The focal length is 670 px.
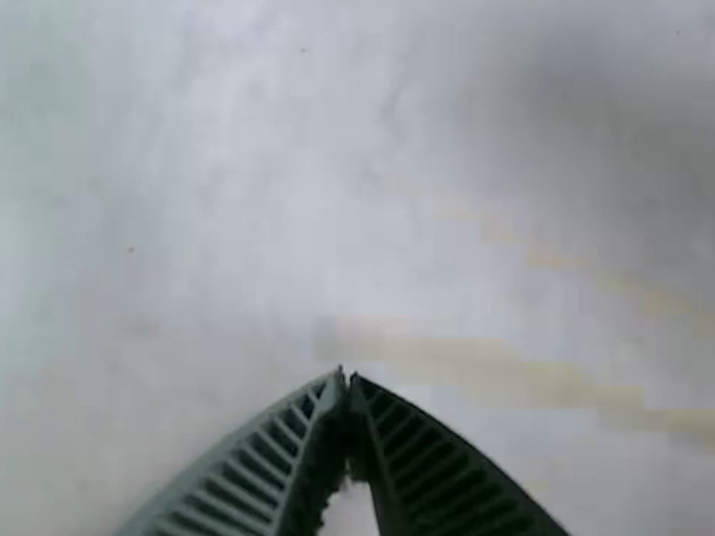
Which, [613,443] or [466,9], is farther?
[466,9]

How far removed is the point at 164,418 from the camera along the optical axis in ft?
0.46

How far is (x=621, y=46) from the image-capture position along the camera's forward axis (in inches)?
5.57

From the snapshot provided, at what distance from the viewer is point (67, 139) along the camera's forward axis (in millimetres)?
156

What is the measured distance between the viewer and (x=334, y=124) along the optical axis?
147 millimetres

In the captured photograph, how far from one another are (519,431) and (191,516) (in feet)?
0.22

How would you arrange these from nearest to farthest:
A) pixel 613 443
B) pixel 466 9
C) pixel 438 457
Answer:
pixel 438 457 → pixel 613 443 → pixel 466 9

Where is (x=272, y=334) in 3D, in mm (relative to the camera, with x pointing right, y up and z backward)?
(-18, -14, -141)

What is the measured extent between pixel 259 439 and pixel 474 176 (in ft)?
0.23

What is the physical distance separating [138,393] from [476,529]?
0.08 m

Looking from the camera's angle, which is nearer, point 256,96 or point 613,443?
point 613,443

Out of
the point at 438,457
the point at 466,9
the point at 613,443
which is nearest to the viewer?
the point at 438,457

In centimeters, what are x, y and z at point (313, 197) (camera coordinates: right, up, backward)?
(-0.9, 1.5, -14.5)

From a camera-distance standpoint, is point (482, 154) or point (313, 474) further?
point (482, 154)

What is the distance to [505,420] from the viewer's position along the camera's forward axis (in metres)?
0.13

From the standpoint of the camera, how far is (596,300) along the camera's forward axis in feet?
0.43

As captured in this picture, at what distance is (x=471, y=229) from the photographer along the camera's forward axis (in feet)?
0.46

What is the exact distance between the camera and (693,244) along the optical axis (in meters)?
0.13

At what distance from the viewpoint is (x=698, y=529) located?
12.2 centimetres

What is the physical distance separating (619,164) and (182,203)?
9.4 cm

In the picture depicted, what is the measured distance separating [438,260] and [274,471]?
0.06 meters

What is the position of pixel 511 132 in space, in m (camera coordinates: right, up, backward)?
(0.033, 0.029, -0.141)

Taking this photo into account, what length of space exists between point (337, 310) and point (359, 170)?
0.101 feet
